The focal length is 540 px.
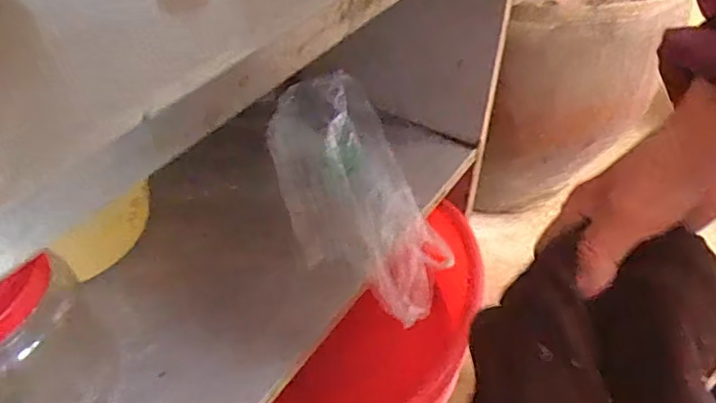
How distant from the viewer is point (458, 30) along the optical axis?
26.77 inches

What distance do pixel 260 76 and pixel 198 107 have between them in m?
0.039

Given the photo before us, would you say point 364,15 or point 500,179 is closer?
point 364,15

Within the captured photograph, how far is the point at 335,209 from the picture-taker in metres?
0.592

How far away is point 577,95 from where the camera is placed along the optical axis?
895 mm

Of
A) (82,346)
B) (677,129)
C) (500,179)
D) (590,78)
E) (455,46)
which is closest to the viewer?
(677,129)

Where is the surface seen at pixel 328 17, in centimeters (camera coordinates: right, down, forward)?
(-1.6, -10.0, 29.3)

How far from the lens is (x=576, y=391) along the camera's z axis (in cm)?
28.7

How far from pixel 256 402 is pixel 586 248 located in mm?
311

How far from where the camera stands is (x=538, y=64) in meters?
0.840

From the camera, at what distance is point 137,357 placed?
0.498 m

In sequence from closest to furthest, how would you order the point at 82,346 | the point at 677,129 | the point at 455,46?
the point at 677,129 → the point at 82,346 → the point at 455,46

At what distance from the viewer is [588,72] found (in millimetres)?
864

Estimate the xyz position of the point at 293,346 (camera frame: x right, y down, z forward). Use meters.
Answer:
(-0.060, 0.136, 0.507)

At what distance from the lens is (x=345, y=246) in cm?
57.9

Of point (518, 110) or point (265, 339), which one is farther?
point (518, 110)

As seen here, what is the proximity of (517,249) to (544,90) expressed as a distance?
1.269ft

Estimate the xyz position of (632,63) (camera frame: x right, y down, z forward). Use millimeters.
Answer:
(440, -221, 864)

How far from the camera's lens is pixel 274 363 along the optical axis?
1.616 feet

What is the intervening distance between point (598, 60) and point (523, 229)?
42.3cm

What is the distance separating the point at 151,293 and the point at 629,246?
445 millimetres

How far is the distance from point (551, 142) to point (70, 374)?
2.655 feet

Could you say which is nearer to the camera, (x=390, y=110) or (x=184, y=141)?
(x=184, y=141)
